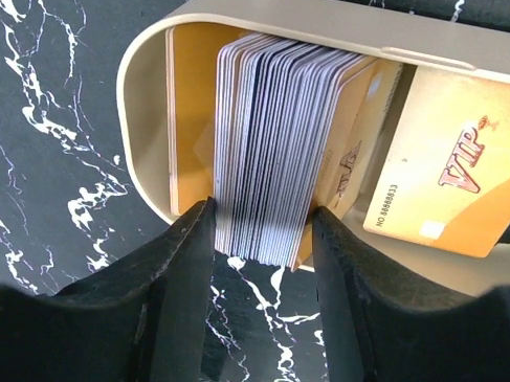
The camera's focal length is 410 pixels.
If the jaws kept going straight ahead, would they pass within 5 cm of the tan tray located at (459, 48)? Return JSON.

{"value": false}

Tell me how much farther the gripper must advance to line up with the tan tray. I need it in centimeters. Return JSON.

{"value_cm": 1.7}

